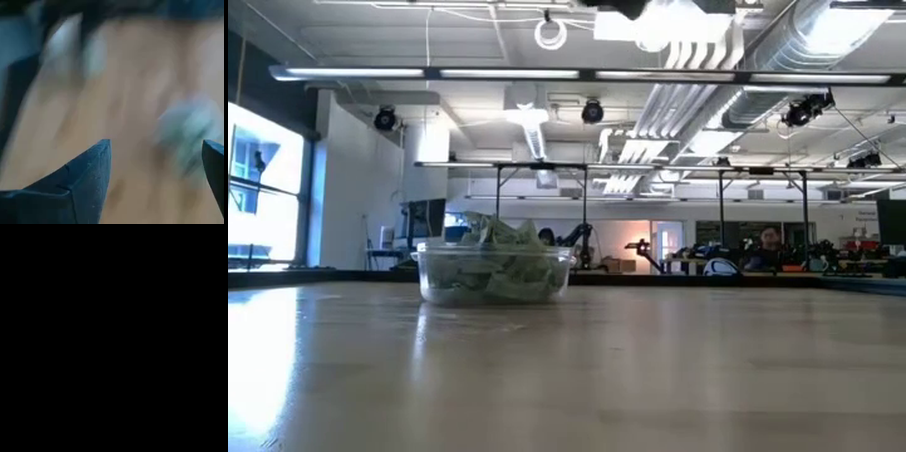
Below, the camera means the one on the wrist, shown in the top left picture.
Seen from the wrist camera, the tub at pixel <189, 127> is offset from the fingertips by 9 centimetres right.
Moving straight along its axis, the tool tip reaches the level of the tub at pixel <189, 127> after 28 centimetres.
